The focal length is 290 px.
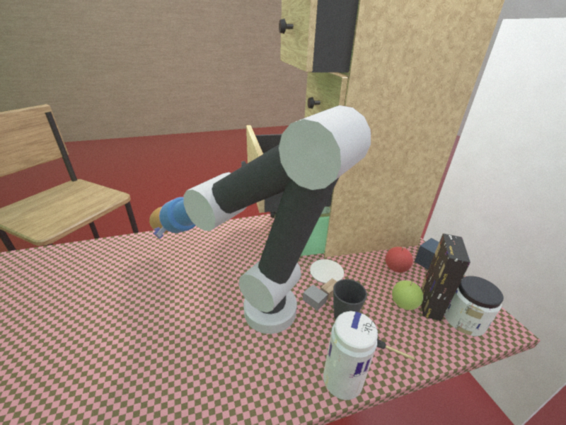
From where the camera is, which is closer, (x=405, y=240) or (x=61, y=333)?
(x=61, y=333)

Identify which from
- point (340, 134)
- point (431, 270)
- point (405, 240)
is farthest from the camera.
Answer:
point (405, 240)

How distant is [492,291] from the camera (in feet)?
1.920

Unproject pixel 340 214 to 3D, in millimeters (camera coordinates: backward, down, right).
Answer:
(-742, 6, 149)

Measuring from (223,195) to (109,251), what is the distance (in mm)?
501

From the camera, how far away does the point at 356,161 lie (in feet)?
1.266

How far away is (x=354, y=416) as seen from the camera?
1.049m

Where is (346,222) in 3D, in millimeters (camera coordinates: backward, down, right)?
(-761, 27, 167)

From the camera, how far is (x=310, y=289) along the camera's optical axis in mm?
674

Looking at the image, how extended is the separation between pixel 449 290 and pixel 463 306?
1.60 inches

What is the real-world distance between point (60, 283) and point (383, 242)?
0.848m

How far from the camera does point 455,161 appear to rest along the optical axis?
112.4 cm

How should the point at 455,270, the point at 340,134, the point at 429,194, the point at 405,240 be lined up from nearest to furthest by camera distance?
the point at 340,134 → the point at 455,270 → the point at 429,194 → the point at 405,240

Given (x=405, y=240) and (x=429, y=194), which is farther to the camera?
(x=405, y=240)

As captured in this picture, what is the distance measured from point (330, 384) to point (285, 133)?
42.2 cm

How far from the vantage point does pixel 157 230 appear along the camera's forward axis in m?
0.687

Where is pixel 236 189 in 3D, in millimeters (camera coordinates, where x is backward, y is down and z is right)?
(-483, -39, -78)

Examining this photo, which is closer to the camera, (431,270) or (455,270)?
(455,270)

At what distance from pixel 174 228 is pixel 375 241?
54.1 cm

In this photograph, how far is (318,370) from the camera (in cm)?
54.0

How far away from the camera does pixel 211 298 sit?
676 mm

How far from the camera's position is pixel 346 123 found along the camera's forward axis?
13.94 inches

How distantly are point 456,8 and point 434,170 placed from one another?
341mm
